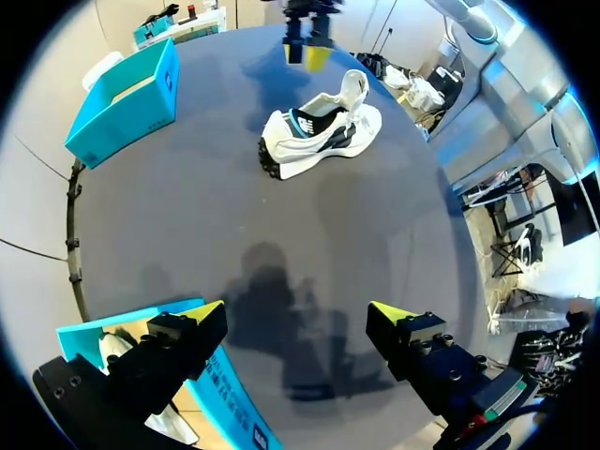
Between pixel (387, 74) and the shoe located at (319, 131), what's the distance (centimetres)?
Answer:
228.0 cm
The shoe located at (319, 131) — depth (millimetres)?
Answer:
317 mm
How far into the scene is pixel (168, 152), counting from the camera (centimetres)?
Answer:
34.1 cm
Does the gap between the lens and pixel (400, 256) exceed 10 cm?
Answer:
yes
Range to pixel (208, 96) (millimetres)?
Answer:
392 mm
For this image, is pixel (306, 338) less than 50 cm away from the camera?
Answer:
yes
